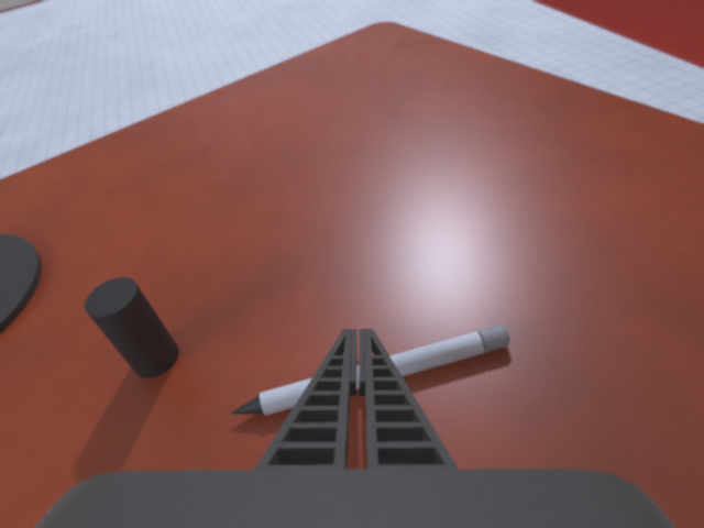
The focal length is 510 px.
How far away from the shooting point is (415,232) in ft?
0.733

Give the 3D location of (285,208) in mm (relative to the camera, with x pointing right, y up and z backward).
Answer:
(-33, 28, -253)

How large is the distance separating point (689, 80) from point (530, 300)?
187 millimetres

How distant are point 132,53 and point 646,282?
46.6cm

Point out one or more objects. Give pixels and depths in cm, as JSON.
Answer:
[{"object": "pen", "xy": [403, 362], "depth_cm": 16.8}, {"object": "cylinder", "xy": [132, 327], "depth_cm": 17.2}]

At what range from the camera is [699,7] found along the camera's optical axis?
178.6cm

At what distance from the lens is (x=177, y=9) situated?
55.1 centimetres

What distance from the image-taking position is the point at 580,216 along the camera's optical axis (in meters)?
0.214

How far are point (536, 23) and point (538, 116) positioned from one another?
0.133 metres

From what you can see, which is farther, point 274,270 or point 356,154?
point 356,154

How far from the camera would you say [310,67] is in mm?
374

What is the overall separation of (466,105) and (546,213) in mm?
107

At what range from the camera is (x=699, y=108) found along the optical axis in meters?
0.257

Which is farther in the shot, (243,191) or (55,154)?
(55,154)

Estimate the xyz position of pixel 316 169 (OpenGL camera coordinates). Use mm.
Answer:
(-19, 50, -273)

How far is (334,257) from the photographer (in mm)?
221

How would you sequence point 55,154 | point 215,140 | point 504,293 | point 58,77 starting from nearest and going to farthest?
point 504,293 → point 215,140 → point 55,154 → point 58,77

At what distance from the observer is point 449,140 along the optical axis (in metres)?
0.272
